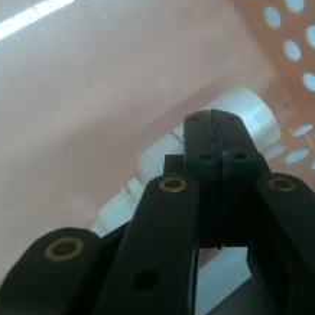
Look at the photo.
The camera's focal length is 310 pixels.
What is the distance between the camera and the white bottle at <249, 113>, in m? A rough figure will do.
Estimated at 0.11 meters.
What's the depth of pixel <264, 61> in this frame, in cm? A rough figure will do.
It's about 14 centimeters away.
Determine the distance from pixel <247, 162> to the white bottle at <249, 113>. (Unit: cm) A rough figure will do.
About 4 centimeters.
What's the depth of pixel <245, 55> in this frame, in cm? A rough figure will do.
That's 14 centimeters.
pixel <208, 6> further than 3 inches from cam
yes
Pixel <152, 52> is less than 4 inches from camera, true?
no
